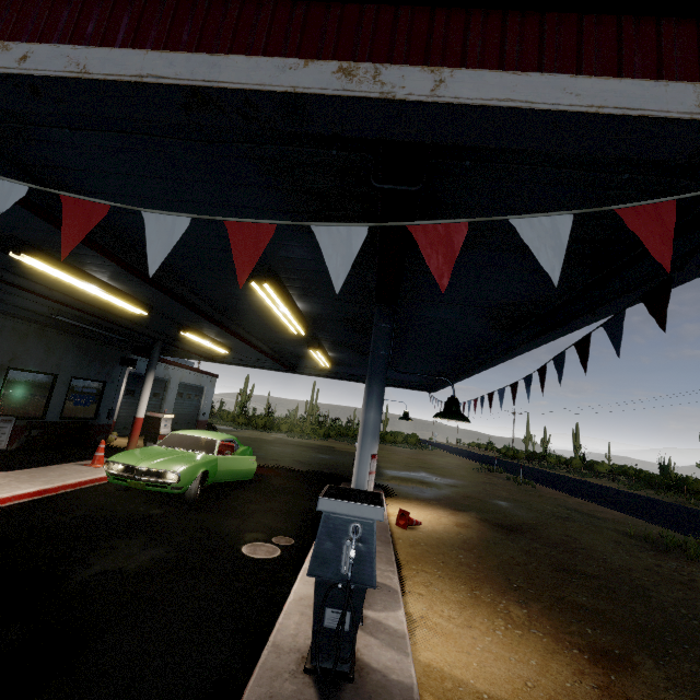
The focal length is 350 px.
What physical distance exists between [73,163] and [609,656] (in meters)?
7.79

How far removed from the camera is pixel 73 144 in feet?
9.09

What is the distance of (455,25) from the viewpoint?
68.5 inches

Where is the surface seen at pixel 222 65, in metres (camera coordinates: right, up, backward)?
(-0.64, 1.42, -1.75)

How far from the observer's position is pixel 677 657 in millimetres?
4324

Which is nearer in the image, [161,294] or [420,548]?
[161,294]

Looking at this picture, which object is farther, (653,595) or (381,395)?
(653,595)

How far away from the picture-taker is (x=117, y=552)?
17.6ft

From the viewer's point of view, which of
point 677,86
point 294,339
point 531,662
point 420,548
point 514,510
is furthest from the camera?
point 514,510

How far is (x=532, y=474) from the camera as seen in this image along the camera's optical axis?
1153 inches

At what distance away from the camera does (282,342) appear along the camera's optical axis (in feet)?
32.6

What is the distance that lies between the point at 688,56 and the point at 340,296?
4183 millimetres

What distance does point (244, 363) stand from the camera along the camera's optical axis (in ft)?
49.8

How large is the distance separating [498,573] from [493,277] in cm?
573

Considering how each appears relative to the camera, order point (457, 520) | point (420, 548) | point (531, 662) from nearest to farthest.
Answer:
point (531, 662), point (420, 548), point (457, 520)

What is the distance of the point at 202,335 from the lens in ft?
33.8

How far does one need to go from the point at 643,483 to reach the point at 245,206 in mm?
42048

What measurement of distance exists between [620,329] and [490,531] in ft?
26.4

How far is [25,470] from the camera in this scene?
27.2 feet

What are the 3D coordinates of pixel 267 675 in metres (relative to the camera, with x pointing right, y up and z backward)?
(-0.73, -2.87, -3.09)

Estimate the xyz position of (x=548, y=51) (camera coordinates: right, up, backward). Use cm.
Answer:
(95, 143, -168)

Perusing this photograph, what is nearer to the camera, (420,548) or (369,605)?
(369,605)

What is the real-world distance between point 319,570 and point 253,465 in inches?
302
